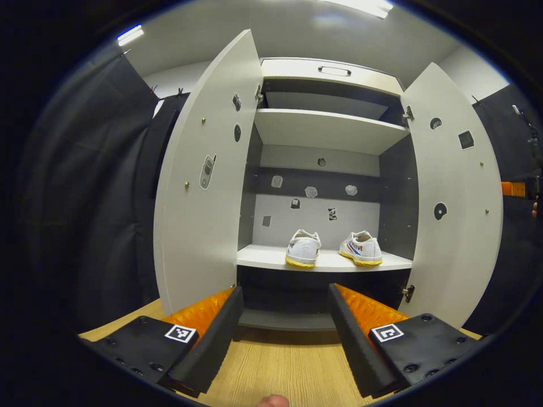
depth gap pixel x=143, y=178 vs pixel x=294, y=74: 403 mm
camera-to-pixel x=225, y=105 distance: 270 mm
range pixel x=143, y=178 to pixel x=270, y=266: 971 mm
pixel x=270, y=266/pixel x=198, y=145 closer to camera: pixel x=198, y=145
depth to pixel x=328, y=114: 473 mm
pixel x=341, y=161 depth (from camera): 688 mm
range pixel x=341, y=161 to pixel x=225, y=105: 559 mm
